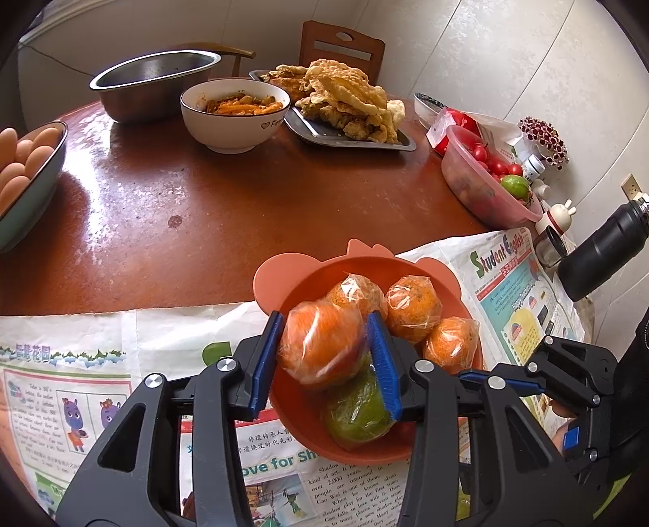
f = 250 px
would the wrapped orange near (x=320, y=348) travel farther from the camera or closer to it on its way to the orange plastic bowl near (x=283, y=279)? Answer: Farther
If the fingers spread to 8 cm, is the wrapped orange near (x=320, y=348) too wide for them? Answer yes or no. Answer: No
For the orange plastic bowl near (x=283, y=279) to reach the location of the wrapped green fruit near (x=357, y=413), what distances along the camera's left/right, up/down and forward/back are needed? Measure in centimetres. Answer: Right: 3.9 cm / down: 5.9 cm / back: 4.4 cm
